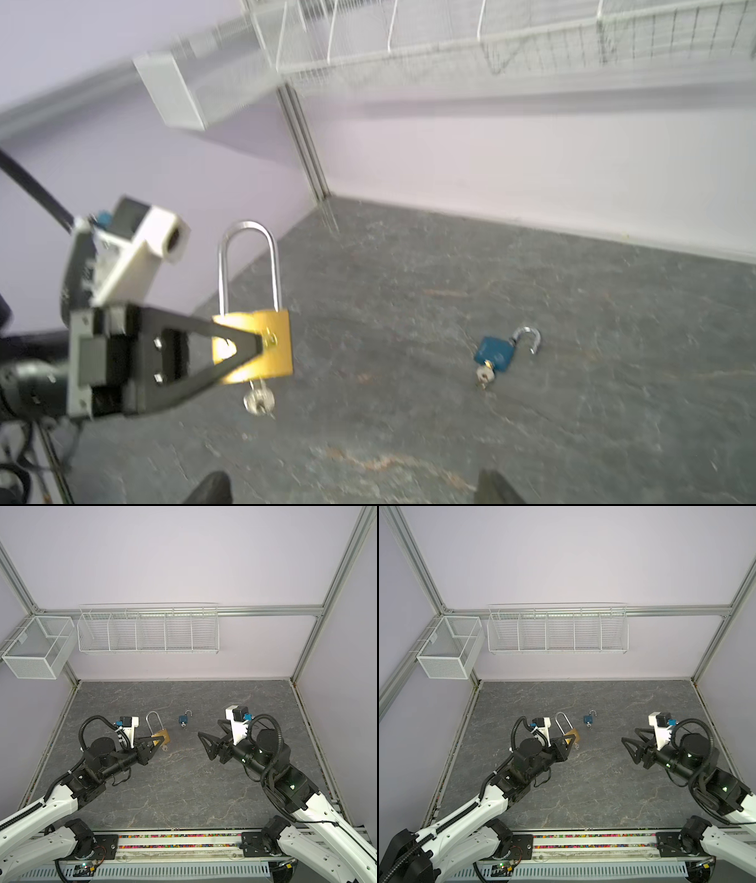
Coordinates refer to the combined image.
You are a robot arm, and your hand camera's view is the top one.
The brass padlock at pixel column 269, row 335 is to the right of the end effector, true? No.
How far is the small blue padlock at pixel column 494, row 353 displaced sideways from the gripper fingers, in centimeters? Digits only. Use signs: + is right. 17.7
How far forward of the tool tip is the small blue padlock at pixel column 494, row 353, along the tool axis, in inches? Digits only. 11.9
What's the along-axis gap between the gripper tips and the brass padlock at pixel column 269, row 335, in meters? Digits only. 0.163
